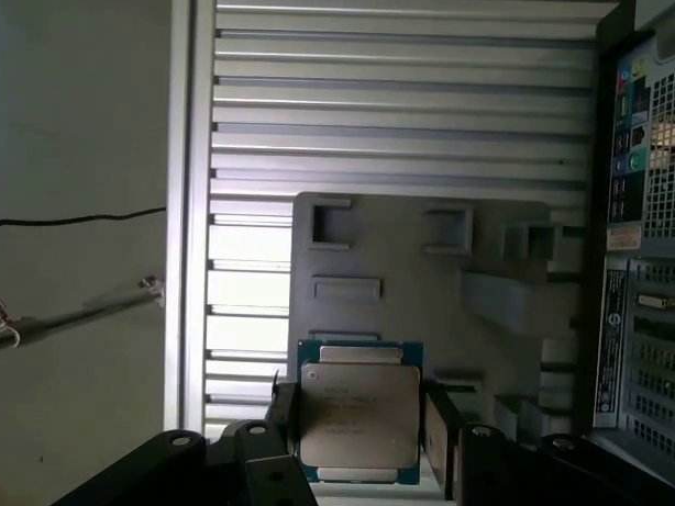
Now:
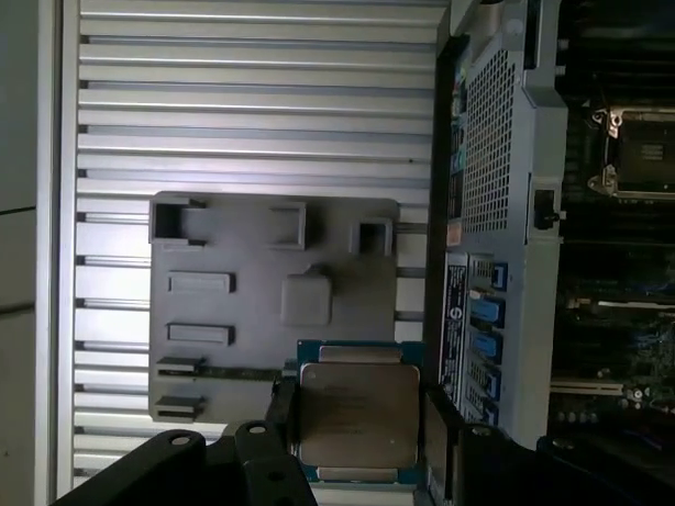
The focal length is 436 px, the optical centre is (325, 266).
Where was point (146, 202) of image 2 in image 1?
[287, 204]
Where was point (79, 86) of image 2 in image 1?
[214, 82]
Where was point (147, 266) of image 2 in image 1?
[286, 271]
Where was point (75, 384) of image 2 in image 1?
[205, 395]
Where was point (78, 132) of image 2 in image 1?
[212, 130]
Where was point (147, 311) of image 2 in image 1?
[286, 318]
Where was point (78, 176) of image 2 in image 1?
[211, 176]
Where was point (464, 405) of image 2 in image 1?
[626, 414]
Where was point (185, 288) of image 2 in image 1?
[330, 293]
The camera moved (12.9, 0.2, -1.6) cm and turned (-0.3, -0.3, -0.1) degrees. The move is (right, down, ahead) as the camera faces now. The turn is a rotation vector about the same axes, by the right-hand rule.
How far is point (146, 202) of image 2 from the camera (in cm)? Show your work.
Same point in image 1: (287, 204)
Lens distortion: small
With the camera's turn undone = (287, 204) rotated by (0.3, 0.3, 0.1) degrees = (289, 202)
Parallax in x = 289 - 146 = 143 px
Pixels from centre = 289 - 325 = -36 px
Depth = (focal length × move right - pixels from centre × move ahead) / parallax = (436 × 12.9 - (-36) × (-1.6)) / 143 = (5624.4 - 57.6) / 143 = 5566.8 / 143 = 38.9 cm
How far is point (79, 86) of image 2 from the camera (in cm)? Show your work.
Same point in image 1: (214, 82)
Lens distortion: small
With the camera's turn undone = (214, 82) rotated by (0.3, 0.3, 0.1) degrees = (217, 79)
Parallax in x = 217 - 79 = 138 px
Pixels from centre = 217 - 325 = -108 px
Depth = (focal length × move right - pixels from centre × move ahead) / parallax = (436 × 12.9 - (-108) × (-1.6)) / 138 = (5624.4 - 172.8) / 138 = 5451.6 / 138 = 39.5 cm
